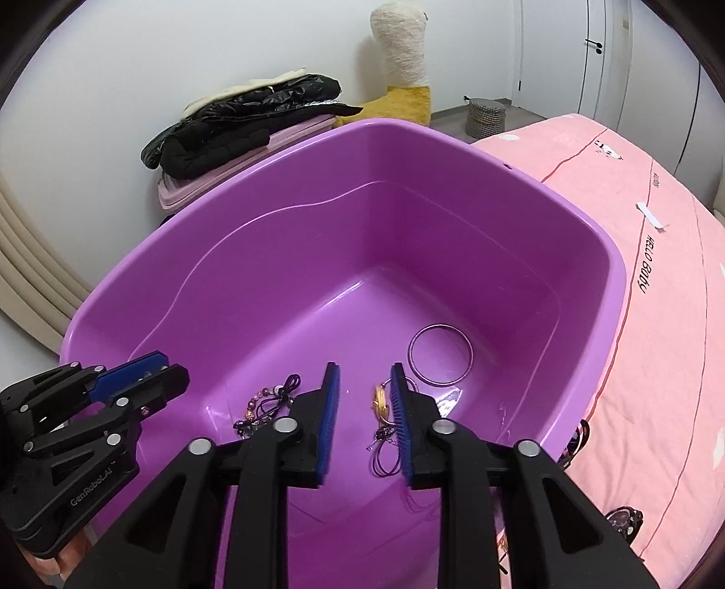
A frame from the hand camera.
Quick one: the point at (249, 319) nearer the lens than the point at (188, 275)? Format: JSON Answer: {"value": false}
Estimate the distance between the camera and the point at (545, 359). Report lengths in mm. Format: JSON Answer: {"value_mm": 141}
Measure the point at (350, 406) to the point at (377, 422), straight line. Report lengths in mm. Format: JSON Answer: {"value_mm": 32}
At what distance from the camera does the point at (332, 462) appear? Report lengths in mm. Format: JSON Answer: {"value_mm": 238}
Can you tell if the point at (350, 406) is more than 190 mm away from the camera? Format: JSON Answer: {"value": true}
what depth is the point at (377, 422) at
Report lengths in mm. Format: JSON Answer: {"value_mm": 255}
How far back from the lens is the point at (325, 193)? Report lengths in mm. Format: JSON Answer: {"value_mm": 235}
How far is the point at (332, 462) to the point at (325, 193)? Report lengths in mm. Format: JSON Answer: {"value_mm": 251}
